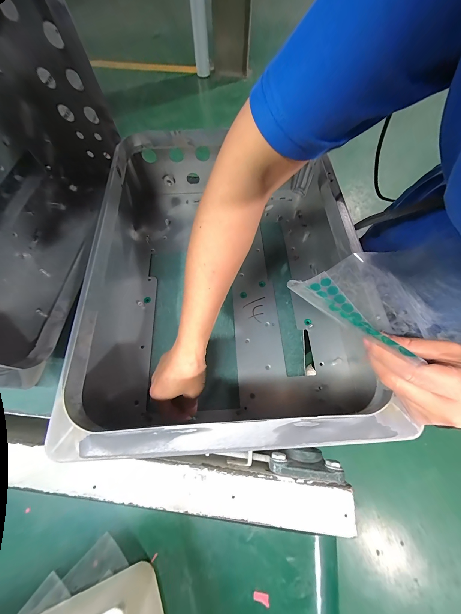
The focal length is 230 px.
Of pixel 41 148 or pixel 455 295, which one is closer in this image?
pixel 455 295

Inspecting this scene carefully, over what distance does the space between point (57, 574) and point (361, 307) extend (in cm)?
43.1

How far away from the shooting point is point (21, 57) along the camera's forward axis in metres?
0.34

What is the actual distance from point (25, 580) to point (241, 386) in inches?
12.20

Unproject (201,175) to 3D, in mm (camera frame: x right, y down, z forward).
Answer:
(-58, -266, 460)

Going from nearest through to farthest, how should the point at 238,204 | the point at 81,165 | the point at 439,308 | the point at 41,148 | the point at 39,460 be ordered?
1. the point at 238,204
2. the point at 439,308
3. the point at 39,460
4. the point at 41,148
5. the point at 81,165

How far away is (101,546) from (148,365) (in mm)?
202

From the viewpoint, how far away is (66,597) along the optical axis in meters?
0.24

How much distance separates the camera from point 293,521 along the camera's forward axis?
26.0cm

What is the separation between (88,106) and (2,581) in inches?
25.99

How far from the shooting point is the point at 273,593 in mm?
241

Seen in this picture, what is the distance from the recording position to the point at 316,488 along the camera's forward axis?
0.27m

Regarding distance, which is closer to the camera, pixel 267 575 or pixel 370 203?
pixel 267 575

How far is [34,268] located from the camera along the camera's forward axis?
0.40 metres

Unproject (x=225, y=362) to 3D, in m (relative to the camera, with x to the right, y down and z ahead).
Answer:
(-0.008, 0.084, 0.344)

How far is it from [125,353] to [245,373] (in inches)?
7.09

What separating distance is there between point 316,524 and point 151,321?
340 mm

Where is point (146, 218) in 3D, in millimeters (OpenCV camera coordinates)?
(-168, -178, 457)

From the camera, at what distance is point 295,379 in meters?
0.33

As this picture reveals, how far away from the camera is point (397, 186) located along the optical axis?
44.69 inches

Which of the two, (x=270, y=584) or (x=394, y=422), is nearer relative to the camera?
(x=394, y=422)

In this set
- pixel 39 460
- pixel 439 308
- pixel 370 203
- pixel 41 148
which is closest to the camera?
pixel 439 308

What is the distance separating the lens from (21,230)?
1.305ft
